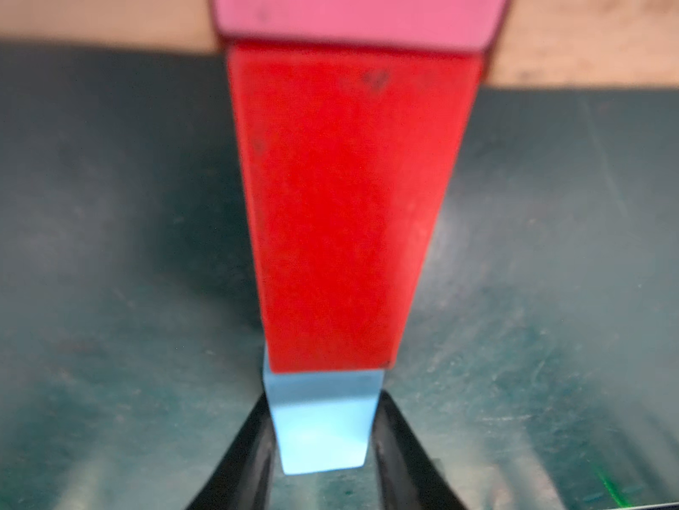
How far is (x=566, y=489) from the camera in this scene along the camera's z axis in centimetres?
19.2

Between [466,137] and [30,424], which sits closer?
[466,137]

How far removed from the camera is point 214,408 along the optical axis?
0.091 meters

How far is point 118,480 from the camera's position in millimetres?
118

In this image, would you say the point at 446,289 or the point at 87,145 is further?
the point at 446,289

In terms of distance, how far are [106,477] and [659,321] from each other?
0.664ft

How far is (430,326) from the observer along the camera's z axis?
0.078 meters

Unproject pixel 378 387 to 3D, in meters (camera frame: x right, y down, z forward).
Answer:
(0.010, 0.032, 0.076)

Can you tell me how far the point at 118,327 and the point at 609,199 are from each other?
0.111m

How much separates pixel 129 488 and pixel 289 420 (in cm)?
10.6

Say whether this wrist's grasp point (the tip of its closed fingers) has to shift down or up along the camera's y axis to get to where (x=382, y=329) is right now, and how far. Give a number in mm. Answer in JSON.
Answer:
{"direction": "up", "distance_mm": 34}

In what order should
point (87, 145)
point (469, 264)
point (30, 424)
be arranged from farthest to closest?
point (30, 424)
point (469, 264)
point (87, 145)

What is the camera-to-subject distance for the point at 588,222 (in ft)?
0.206

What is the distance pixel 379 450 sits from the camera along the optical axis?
0.293 feet

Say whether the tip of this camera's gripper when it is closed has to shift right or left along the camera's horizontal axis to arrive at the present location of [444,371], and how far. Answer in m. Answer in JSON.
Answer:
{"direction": "right", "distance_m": 0.037}

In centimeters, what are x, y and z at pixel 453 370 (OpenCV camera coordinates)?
(3.5, 3.4, 9.2)

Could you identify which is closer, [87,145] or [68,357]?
[87,145]

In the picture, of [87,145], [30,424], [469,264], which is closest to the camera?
[87,145]

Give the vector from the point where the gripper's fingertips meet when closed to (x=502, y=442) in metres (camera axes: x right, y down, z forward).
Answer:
(0.077, 0.030, 0.037)

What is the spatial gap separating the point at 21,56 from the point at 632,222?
111 mm

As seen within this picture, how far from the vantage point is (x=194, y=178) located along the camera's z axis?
4.8cm

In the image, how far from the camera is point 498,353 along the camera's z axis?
0.089 m

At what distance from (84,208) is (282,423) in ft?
0.224

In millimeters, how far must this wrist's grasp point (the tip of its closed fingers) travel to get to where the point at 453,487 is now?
125

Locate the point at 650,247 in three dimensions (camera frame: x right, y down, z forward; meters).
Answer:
(0.071, -0.002, 0.069)

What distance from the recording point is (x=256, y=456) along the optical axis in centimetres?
6.8

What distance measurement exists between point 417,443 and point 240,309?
5.3 cm
